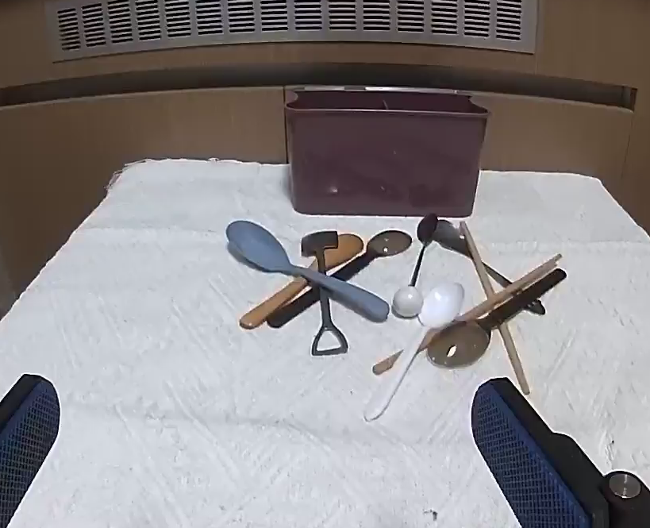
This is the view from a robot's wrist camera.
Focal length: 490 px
The depth of point column 178, row 249 minus the depth of point column 142, row 319 comes out to 79 mm.
Point column 207, row 28 sits 501 mm from the camera.
Seen from the camera, of point column 203, row 66 and point column 468, row 338 the further one is point column 203, row 66.
The nearer to the camera, of point column 363, row 426 and point column 606, row 240, is point column 363, row 426.
